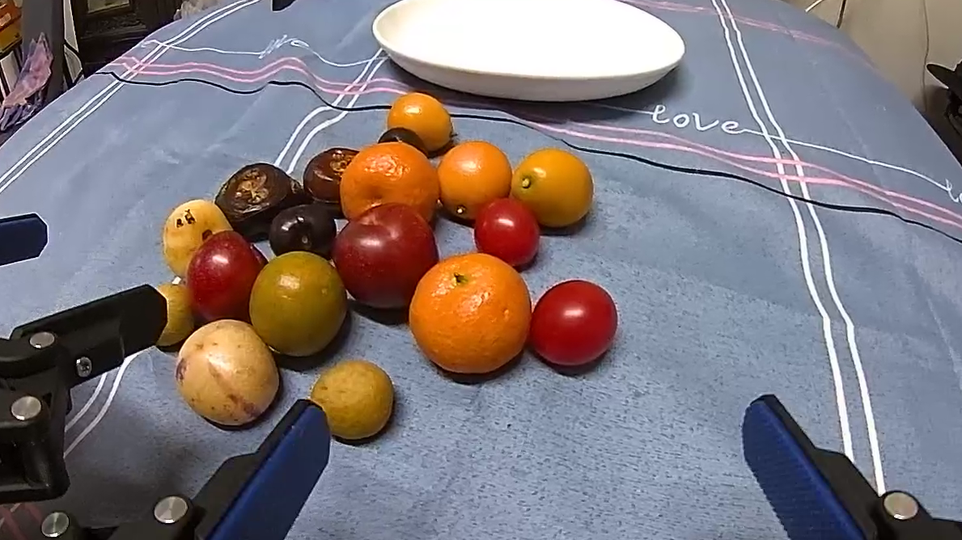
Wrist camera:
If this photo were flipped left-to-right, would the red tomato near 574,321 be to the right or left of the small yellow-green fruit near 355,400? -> left
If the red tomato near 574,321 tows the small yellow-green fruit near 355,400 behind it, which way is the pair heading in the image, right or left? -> right
